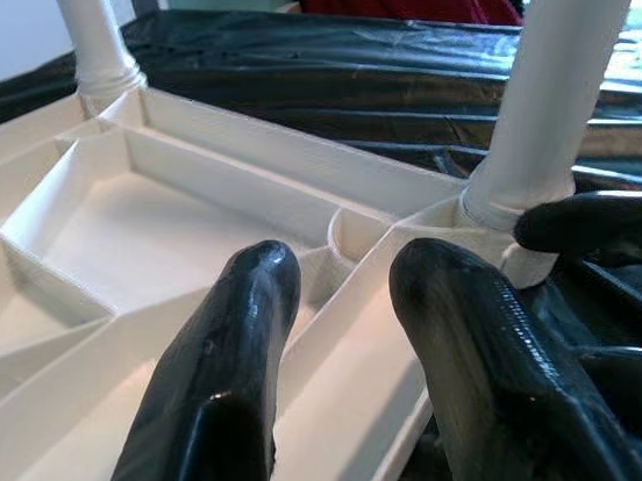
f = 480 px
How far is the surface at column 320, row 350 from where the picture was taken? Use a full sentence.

In camera coordinates, the surface at column 320, row 350 has a depth of 17.7 cm.

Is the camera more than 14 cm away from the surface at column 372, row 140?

yes

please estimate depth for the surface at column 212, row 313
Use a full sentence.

From where the picture was taken, the surface at column 212, row 313 is about 6.9 cm away.

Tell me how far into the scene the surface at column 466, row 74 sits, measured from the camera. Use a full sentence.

Seen from the camera, the surface at column 466, row 74 lies at a depth of 41.6 cm.

